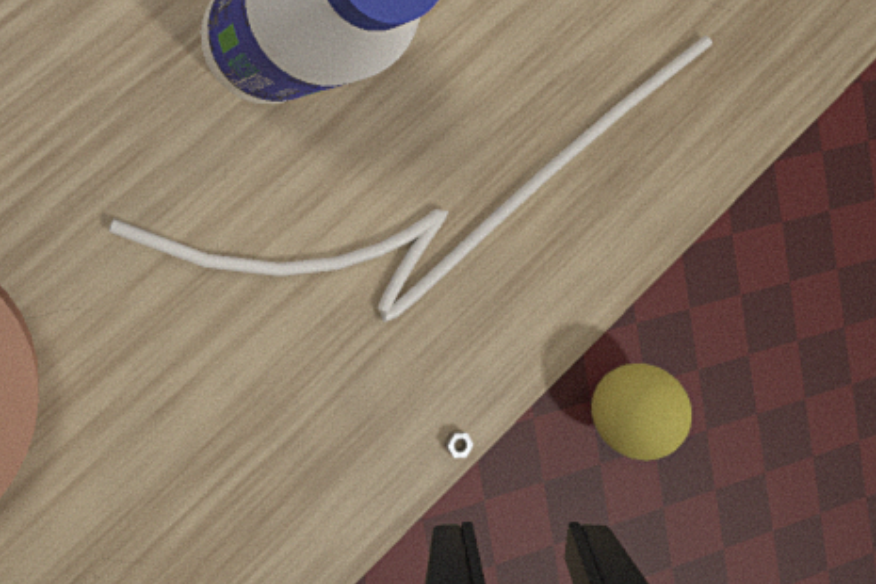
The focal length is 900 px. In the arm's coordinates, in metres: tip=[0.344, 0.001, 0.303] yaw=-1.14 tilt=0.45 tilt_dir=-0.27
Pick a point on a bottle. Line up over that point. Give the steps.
Bottle: at (324, 0)
Spot straight below the gripper: (248, 330)
Offset right in the picture ≈ -0.005 m, after correcting for the viewing angle (in raw pixels, the point is right of the landing spot)
Offset up in the picture ≈ 0.107 m
Picture right, in the arm's axes = (cos(yaw), sin(yaw)) = (cos(-1.14), sin(-1.14)) = (0.418, -0.909)
Picture up, in the arm's axes = (-sin(yaw), cos(yaw)) = (0.909, 0.418)
Move = offset right × picture right + offset up × picture up = -0.005 × (0.418, -0.909) + 0.107 × (0.909, 0.418) = (0.095, 0.049) m
New position = tip + move = (0.344, 0.001) + (0.095, 0.049) = (0.439, 0.050) m
Length of the move = √(0.095² + 0.049²) = 0.107 m
Lined up already (within 0.02 m)? 0.107 ≥ 0.02, so no
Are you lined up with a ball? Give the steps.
Ball: at (641, 411)
Spot straight below the gripper: (248, 330)
Offset right in the picture ≈ 0.154 m
Offset up in the picture ≈ -0.034 m
Picture right, in the arm's axes = (cos(yaw), sin(yaw)) = (cos(-1.14), sin(-1.14)) = (0.418, -0.909)
Picture up, in the arm's axes = (-sin(yaw), cos(yaw)) = (0.909, 0.418)
Move = offset right × picture right + offset up × picture up = 0.154 × (0.418, -0.909) + (-0.034) × (0.909, 0.418) = (0.033, -0.154) m
New position = tip + move = (0.344, 0.001) + (0.033, -0.154) = (0.377, -0.153) m
Length of the move = √(0.033² + (-0.154)²) = 0.157 m
Lined up (within 0.02 m)? 0.157 ≥ 0.02, so no
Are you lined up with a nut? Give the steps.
Nut: at (464, 443)
Spot straight below the gripper: (248, 330)
Offset right in the picture ≈ 0.092 m
Offset up in the picture ≈ -0.052 m
Picture right, in the arm's axes = (cos(yaw), sin(yaw)) = (cos(-1.14), sin(-1.14)) = (0.418, -0.909)
Picture up, in the arm's axes = (-sin(yaw), cos(yaw)) = (0.909, 0.418)
Move = offset right × picture right + offset up × picture up = 0.092 × (0.418, -0.909) + (-0.052) × (0.909, 0.418) = (-0.009, -0.105) m
New position = tip + move = (0.344, 0.001) + (-0.009, -0.105) = (0.335, -0.104) m
Length of the move = √((-0.009)² + (-0.105)²) = 0.105 m
Lined up (within 0.02 m)? 0.105 ≥ 0.02, so no
